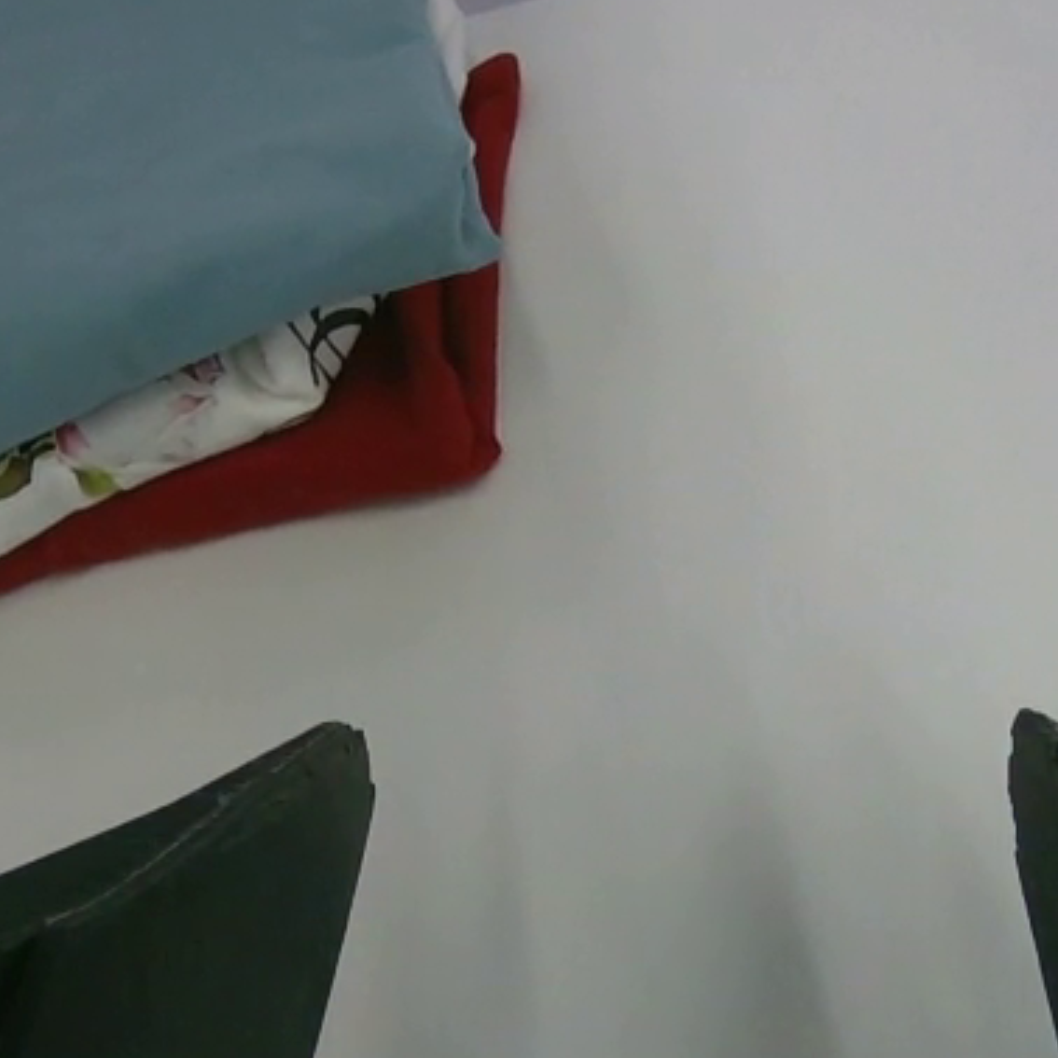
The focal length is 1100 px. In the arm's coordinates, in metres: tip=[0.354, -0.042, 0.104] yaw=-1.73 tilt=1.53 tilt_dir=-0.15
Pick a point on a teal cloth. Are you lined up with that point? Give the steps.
Teal cloth: pixel (54, 183)
Spot straight below the gripper: (764, 967)
Offset right in the image ~ -0.167 m
Offset up in the image ~ 0.183 m
Image right, in the arm's axes = (cos(yaw), sin(yaw)) = (cos(-1.73), sin(-1.73)) = (-0.159, -0.987)
Image up, in the arm's axes = (-sin(yaw), cos(yaw)) = (0.987, -0.159)
Move = offset right * image right + offset up * image up = -0.167 * (-0.159, -0.987) + 0.183 * (0.987, -0.159) = (0.207, 0.136) m
Goal = tip + move = (0.354, -0.042) + (0.207, 0.136) = (0.561, 0.094) m
Distance to move = sqrt(0.207**2 + 0.136**2) = 0.248 m
Lined up (within 0.02 m)? 0.248 >= 0.02, so no
